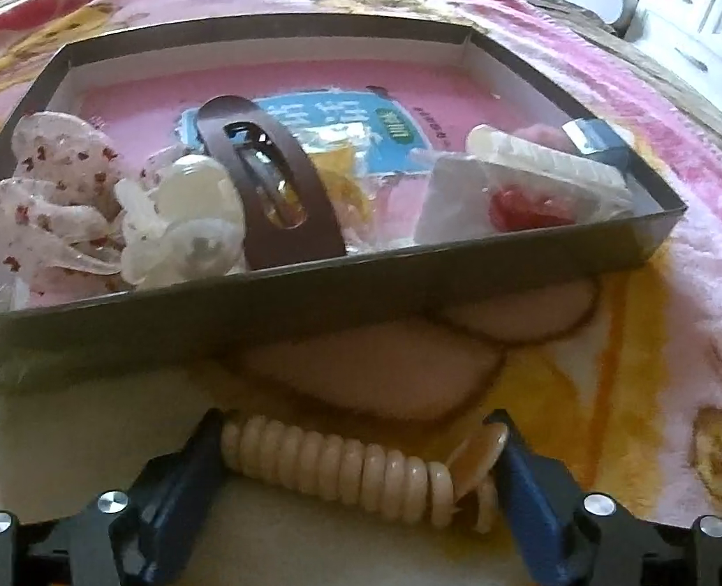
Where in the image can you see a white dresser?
(718,28)

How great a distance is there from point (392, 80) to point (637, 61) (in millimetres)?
610

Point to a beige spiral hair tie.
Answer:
(355,467)

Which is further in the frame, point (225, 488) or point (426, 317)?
point (426, 317)

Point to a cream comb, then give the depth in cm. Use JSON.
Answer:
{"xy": [550, 158], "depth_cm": 15.8}

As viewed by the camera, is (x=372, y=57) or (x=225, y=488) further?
(x=372, y=57)

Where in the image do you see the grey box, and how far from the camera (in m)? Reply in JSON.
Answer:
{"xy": [298, 314], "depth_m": 0.119}

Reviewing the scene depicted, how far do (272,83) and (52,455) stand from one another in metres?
0.232

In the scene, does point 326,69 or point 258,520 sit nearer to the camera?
point 258,520

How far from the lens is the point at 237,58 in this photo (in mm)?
252

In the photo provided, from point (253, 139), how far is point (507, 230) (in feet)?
0.322

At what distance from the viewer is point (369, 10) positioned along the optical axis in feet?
1.288

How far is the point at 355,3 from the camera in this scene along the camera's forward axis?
0.401 m

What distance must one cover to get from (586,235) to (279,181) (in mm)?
110

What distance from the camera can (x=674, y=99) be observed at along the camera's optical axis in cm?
46.8

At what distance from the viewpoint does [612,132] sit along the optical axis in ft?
0.582

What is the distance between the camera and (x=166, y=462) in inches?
3.38

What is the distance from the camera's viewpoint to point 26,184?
0.094 meters

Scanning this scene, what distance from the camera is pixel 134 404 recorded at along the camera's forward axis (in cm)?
11.1

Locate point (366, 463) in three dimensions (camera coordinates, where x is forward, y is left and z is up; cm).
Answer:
(9.9, -0.2, -4.1)

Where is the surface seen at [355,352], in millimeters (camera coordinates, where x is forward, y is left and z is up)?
(135, 2, -19)

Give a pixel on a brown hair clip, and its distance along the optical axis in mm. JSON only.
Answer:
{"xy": [264, 181], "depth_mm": 138}
